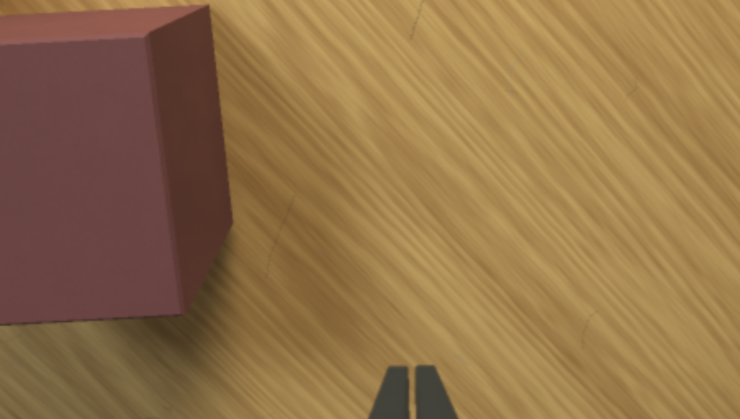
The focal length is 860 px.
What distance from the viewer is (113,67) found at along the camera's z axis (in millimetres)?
159

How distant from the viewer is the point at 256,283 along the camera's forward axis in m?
0.234

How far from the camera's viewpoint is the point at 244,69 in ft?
0.708

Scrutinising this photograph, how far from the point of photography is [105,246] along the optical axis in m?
0.171

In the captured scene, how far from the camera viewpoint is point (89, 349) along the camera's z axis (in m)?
0.242

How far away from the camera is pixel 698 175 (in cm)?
22.2

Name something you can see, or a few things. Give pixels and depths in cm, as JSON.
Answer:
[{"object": "cube", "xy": [45, 164], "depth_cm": 16.5}]
